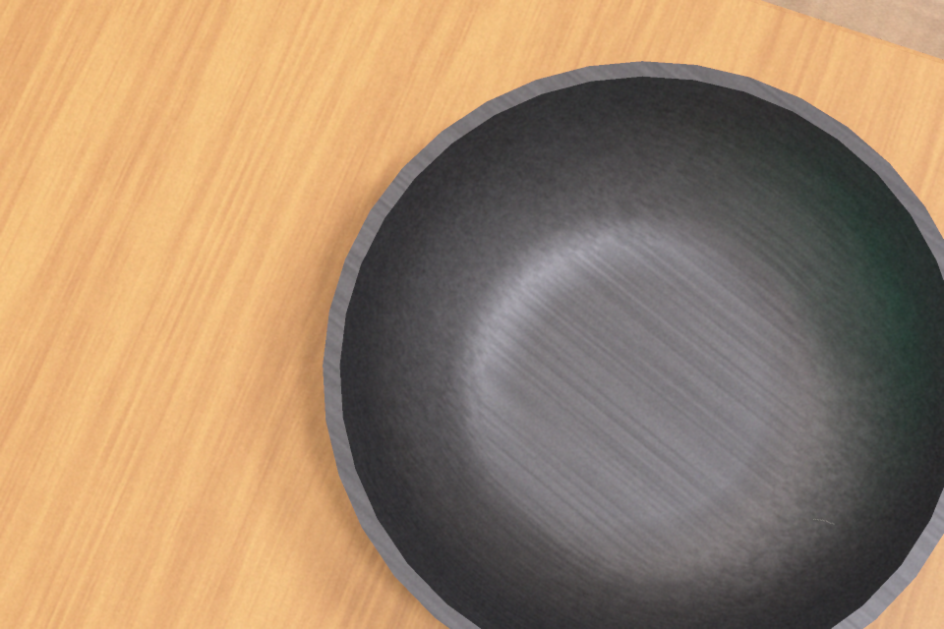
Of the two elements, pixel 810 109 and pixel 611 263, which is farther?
pixel 611 263

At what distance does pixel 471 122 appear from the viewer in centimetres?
29.2

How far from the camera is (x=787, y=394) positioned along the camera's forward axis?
30.4cm

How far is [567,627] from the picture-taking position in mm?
281

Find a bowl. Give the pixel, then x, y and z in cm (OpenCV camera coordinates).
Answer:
(644,362), at (3.3, 0.9, 30.7)

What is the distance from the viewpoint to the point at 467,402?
0.999 ft

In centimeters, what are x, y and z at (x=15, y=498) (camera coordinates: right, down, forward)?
(-8.8, 3.5, 31.0)

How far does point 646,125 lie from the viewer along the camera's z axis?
301 mm

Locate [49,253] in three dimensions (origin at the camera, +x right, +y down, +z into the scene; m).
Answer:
(-0.084, -0.012, 0.322)

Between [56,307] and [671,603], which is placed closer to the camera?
[671,603]

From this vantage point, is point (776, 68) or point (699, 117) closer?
point (699, 117)

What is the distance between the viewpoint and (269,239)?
32.1 centimetres

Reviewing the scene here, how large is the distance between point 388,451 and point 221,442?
0.131 ft

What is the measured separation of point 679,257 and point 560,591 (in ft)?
0.226

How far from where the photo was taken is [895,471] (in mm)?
285

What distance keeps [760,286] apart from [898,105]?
4.9 cm

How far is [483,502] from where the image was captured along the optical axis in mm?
298
